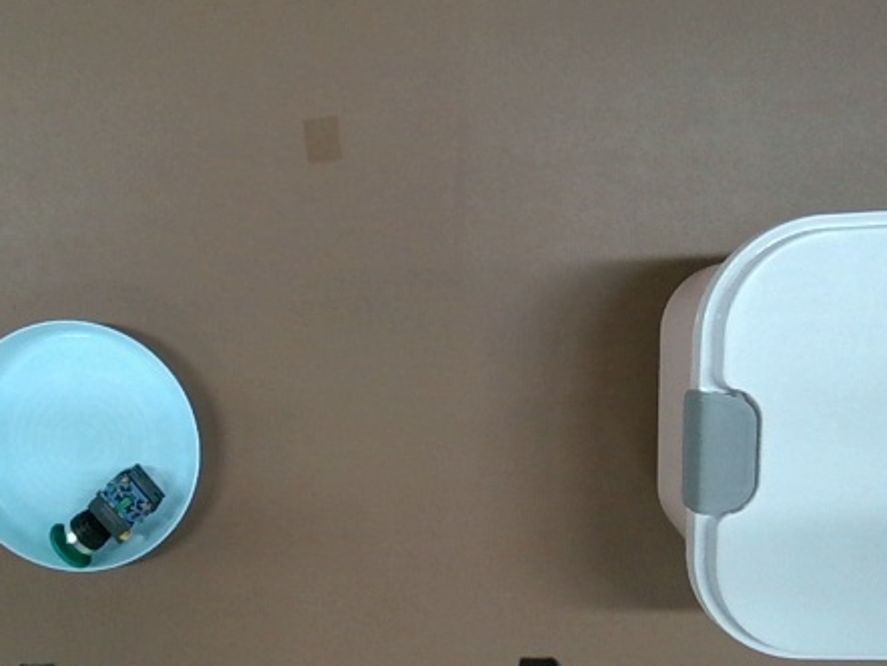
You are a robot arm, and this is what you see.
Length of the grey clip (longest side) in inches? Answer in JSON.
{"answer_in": 2.6}
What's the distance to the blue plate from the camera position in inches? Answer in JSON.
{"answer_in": 22.6}
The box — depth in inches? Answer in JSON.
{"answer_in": 15.5}
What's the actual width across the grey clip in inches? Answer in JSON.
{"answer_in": 1.4}
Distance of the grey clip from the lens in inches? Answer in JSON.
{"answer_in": 15.6}
